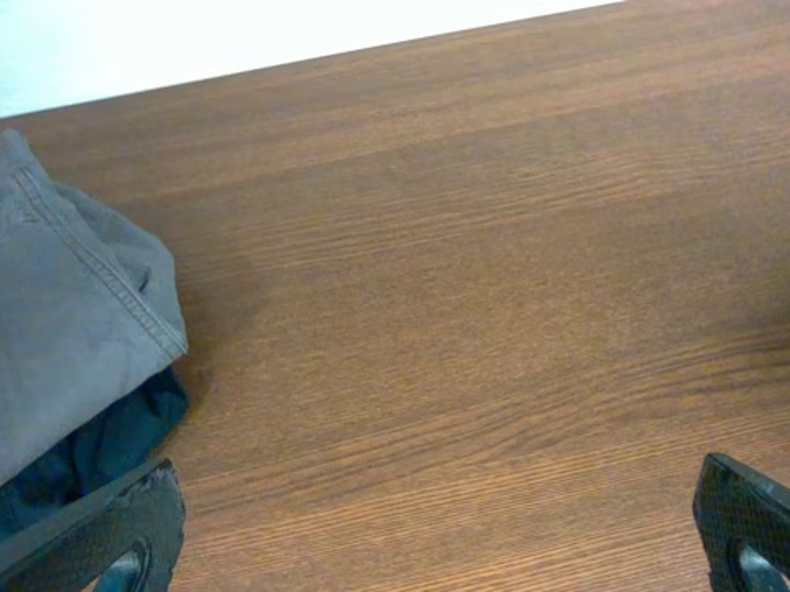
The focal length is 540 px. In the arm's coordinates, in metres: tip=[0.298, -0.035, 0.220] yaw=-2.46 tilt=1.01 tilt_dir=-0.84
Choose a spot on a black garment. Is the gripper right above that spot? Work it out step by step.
Black garment: at (109, 444)
Going straight down, the gripper lands at: (467, 580)
Error right in the picture ~ -0.207 m
Error up in the picture ~ 0.067 m
Picture right, in the arm's axes = (cos(yaw), sin(yaw)) = (cos(-2.46), sin(-2.46)) = (-0.777, -0.630)
Picture up, in the arm's axes = (-sin(yaw), cos(yaw)) = (0.630, -0.777)
Move = error right * picture right + error up * picture up = -0.207 * (-0.777, -0.630) + 0.067 * (0.630, -0.777) = (0.203, 0.078) m
New position = tip + move = (0.298, -0.035) + (0.203, 0.078) = (0.501, 0.043) m
Distance to move = sqrt(0.203**2 + 0.078**2) = 0.217 m
Lined up (within 0.02 m)? 0.217 >= 0.02, so no
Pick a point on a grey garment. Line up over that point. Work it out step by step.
Grey garment: at (51, 326)
Going straight down, the gripper lands at: (467, 580)
Error right in the picture ~ -0.230 m
Error up in the picture ~ 0.120 m
Picture right, in the arm's axes = (cos(yaw), sin(yaw)) = (cos(-2.46), sin(-2.46)) = (-0.777, -0.630)
Picture up, in the arm's axes = (-sin(yaw), cos(yaw)) = (0.630, -0.777)
Move = error right * picture right + error up * picture up = -0.230 * (-0.777, -0.630) + 0.120 * (0.630, -0.777) = (0.254, 0.052) m
New position = tip + move = (0.298, -0.035) + (0.254, 0.052) = (0.552, 0.017) m
Distance to move = sqrt(0.254**2 + 0.052**2) = 0.259 m
Already lined up (within 0.02 m)? 0.259 >= 0.02, so no
